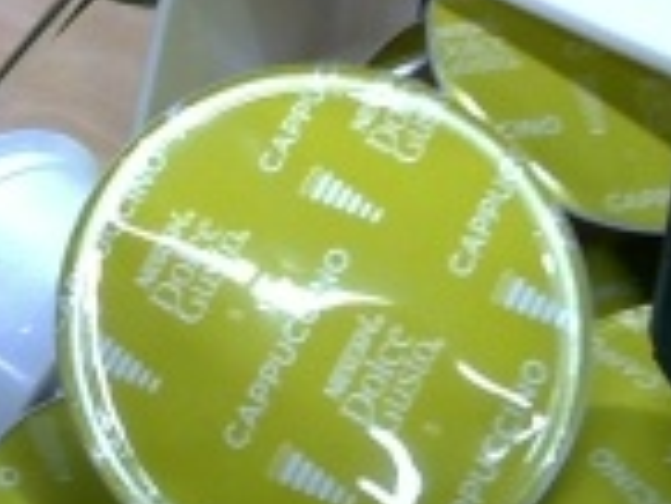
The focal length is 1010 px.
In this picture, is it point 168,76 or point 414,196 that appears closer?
point 414,196

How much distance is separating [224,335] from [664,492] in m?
0.044

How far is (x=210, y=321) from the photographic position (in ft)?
0.332

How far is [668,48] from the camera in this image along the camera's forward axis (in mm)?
123

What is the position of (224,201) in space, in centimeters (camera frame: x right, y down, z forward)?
(-1.2, -0.5, 10.4)

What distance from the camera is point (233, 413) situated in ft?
0.326

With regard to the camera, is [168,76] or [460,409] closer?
[460,409]

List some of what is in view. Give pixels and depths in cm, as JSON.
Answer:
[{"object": "yellow-lidded capsule", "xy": [326, 335], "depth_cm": 10.1}]

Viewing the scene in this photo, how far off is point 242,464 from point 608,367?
3.7 cm

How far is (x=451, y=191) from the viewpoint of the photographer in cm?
10.5

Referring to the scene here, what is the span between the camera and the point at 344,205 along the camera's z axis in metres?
0.104

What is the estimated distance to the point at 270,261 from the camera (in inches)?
4.04

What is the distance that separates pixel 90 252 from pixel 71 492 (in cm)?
2.6

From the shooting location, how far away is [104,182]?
104mm

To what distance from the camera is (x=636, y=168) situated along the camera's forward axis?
0.133m

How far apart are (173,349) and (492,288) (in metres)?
0.032

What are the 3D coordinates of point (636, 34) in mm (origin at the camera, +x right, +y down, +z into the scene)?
(36, -26, 124)
